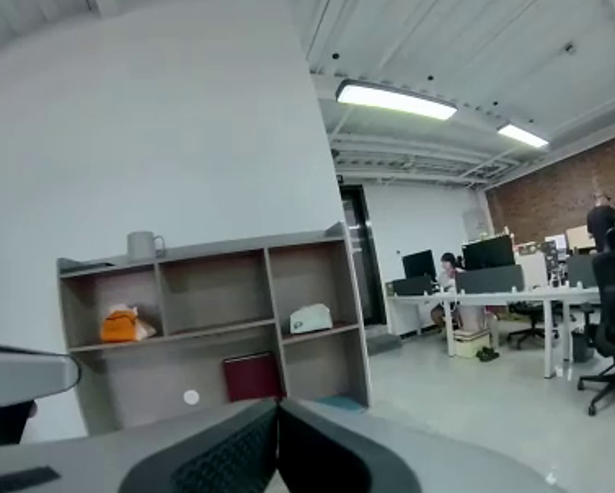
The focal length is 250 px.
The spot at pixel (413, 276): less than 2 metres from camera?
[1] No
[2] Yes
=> [1]
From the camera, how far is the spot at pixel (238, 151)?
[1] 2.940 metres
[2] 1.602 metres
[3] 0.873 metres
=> [3]
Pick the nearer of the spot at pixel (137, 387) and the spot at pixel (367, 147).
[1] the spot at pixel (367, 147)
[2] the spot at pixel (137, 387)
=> [2]
